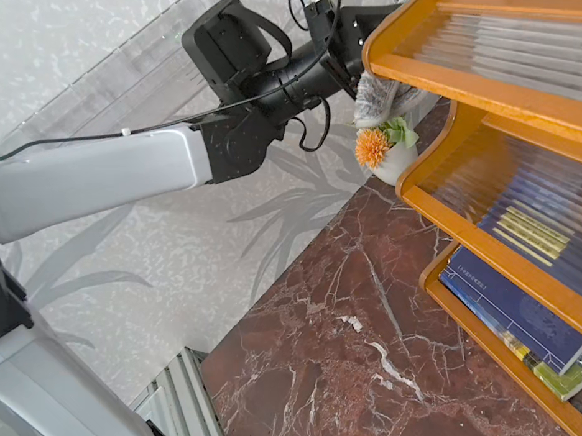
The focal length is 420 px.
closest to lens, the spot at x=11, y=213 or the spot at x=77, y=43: the spot at x=11, y=213
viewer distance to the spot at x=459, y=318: 46.5 cm
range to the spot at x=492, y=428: 39.4 cm
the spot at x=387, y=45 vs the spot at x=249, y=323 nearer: the spot at x=387, y=45
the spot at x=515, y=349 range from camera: 38.9 cm
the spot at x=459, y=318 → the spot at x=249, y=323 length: 40.4 cm
